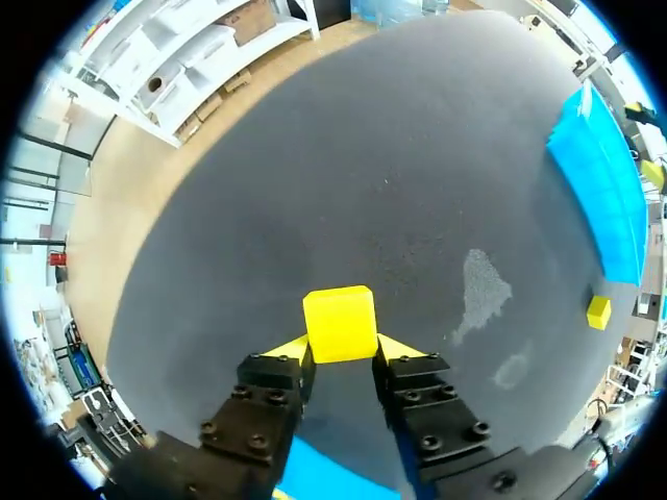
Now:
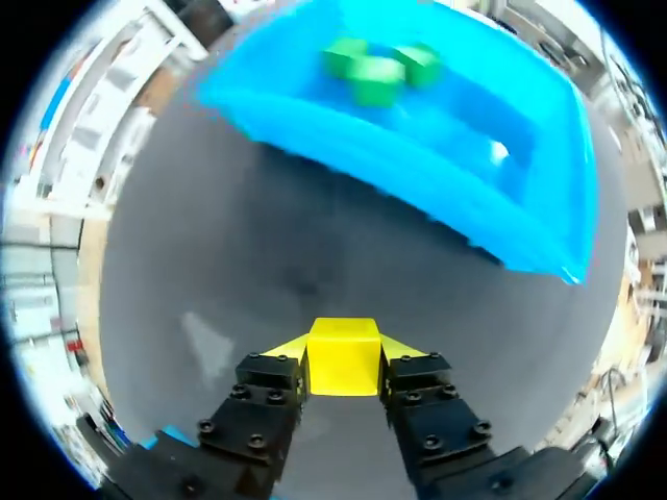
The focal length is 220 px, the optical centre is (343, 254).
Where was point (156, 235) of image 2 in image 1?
[440, 146]
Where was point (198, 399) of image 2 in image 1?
hidden
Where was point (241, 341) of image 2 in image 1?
[520, 288]
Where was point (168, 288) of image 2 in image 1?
[453, 213]
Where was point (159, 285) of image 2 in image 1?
[435, 205]
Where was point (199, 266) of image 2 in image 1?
[503, 208]
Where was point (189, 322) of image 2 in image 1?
[474, 261]
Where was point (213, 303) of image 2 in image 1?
[509, 248]
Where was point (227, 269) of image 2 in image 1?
[527, 223]
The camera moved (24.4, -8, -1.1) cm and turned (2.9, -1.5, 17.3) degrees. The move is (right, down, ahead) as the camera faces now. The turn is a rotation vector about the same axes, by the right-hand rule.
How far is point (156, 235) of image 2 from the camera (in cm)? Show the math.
In image 1: (440, 146)
Lens distortion: too large to triangulate
Depth ≈ 16.3 cm
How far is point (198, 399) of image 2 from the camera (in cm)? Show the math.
In image 1: hidden, so can't triangulate
Depth ≈ 15.6 cm
